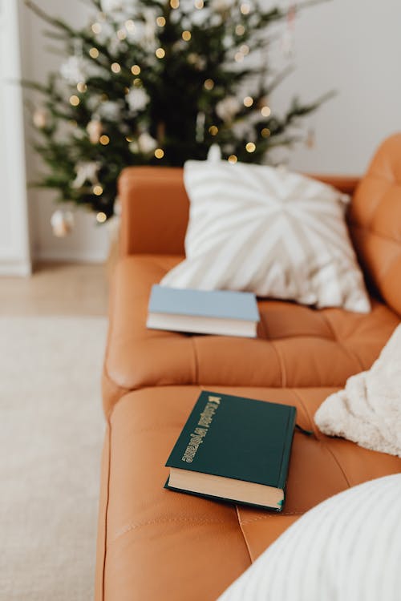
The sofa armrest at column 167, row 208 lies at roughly 7 ft from the camera.
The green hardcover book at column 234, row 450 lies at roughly 4 ft from the camera.
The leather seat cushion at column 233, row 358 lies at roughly 5 ft from the camera.
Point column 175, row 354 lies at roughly 5 ft from the camera.
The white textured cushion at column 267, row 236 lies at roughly 6 ft from the camera.
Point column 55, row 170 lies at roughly 9 ft from the camera.
